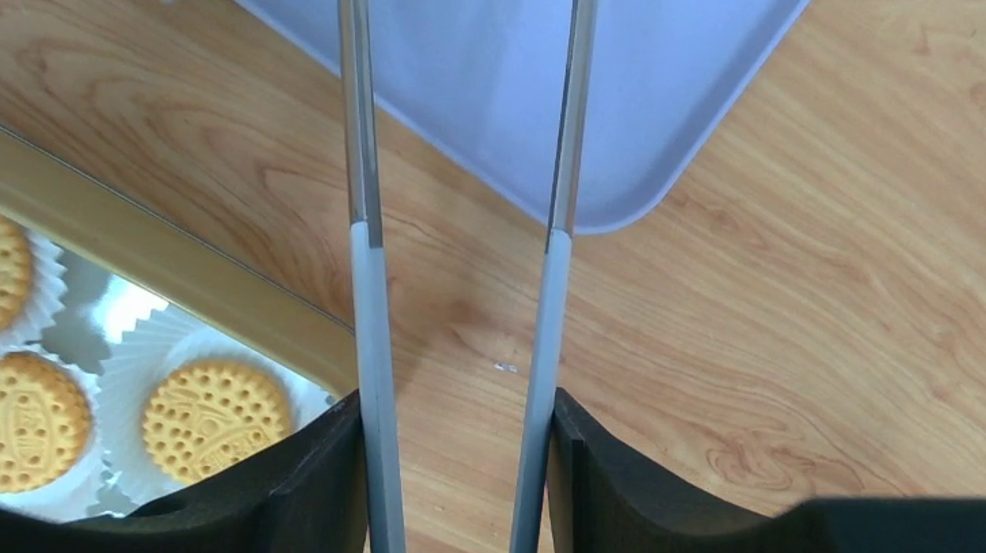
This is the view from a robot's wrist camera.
(1) Which way should the gripper move sideways to back away from the cookie at column 215, row 415, right or left, from the camera's view?
Solution: Right.
(2) If you reflected this image in a mirror held along its bottom edge, would the reflection show the cookie at column 215, row 415 to the right or left of the white paper liner at column 59, row 502?
Solution: Right.
